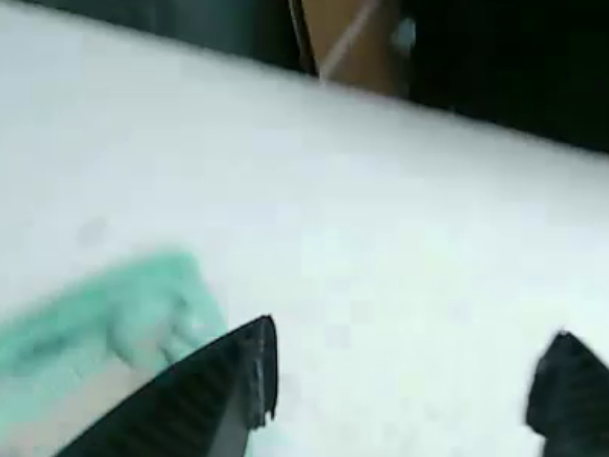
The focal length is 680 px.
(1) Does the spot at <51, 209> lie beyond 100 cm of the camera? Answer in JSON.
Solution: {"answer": false}
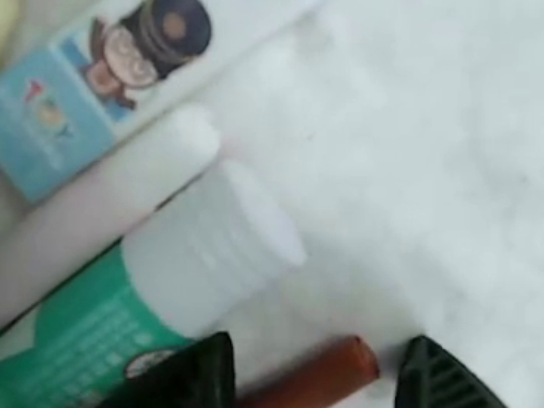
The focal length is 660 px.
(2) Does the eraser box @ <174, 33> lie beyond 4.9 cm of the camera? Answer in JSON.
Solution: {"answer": true}
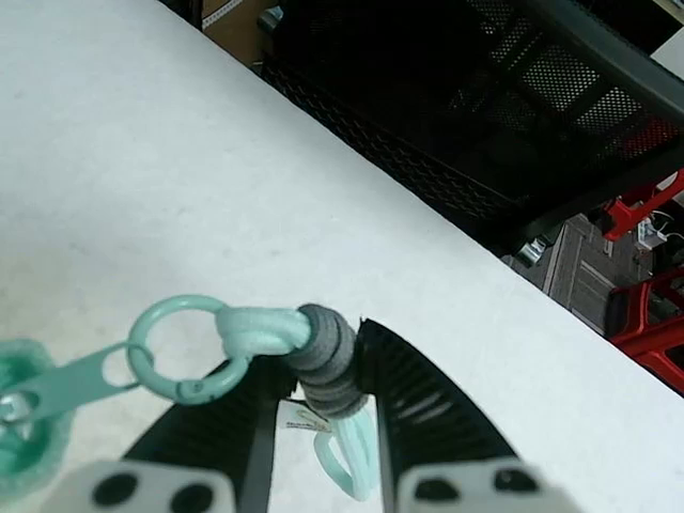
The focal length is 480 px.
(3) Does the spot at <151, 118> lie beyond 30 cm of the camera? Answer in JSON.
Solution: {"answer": true}
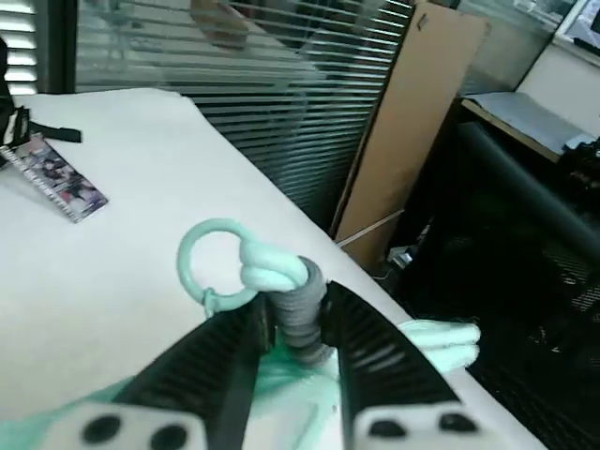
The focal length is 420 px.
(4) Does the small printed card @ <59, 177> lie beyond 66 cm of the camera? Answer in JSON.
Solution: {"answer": false}
